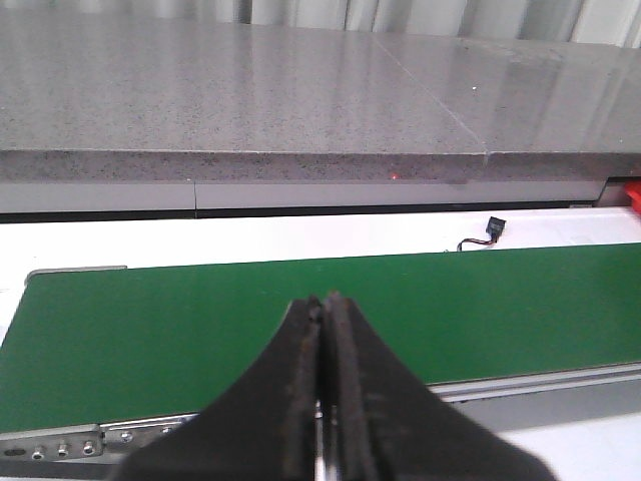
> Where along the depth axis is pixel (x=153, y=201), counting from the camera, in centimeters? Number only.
61.2
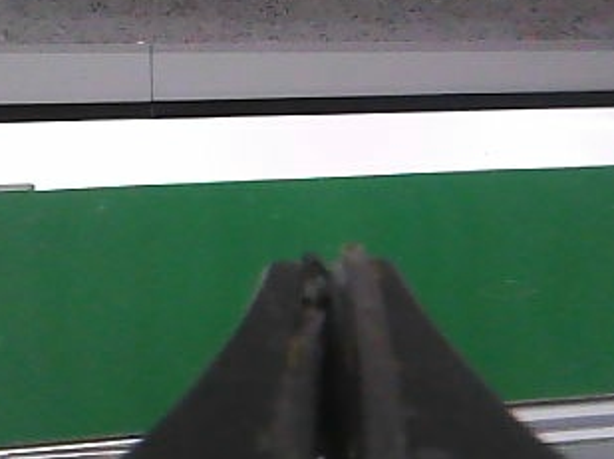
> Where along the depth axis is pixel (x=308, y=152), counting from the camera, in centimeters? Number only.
62.8
